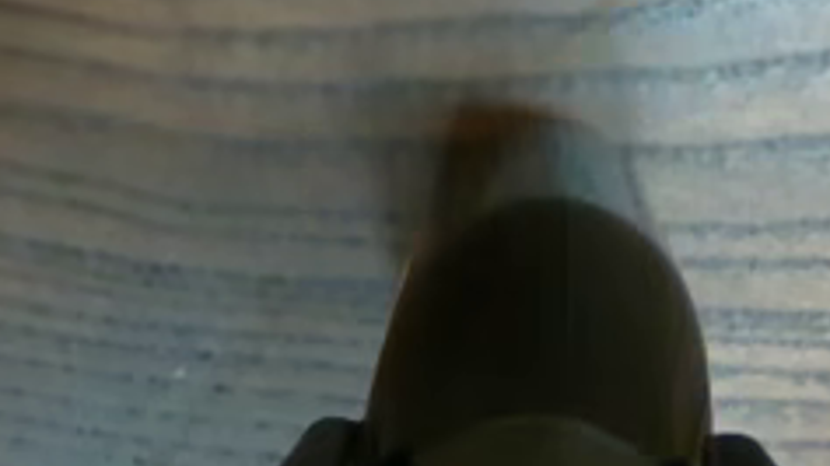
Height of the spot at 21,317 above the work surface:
0.0cm.
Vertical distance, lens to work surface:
16.0cm.
